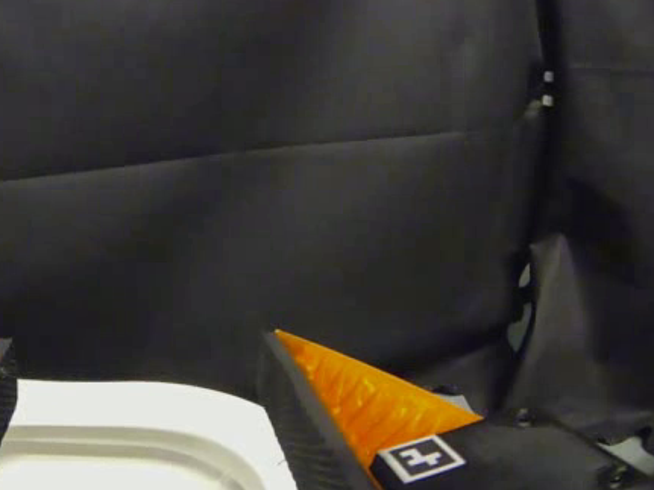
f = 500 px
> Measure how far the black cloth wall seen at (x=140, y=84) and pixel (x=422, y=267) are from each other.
Approx. 54.3 cm.
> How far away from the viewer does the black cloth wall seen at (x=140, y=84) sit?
Approx. 55.1 cm.
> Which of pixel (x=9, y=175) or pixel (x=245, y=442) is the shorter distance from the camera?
Pixel (x=245, y=442).
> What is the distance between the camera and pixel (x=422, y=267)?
Approx. 81.9 cm.
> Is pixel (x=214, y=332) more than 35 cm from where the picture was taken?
Yes.
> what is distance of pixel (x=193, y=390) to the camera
Approx. 43.7 cm.
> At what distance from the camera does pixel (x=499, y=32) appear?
Approx. 69.7 cm.
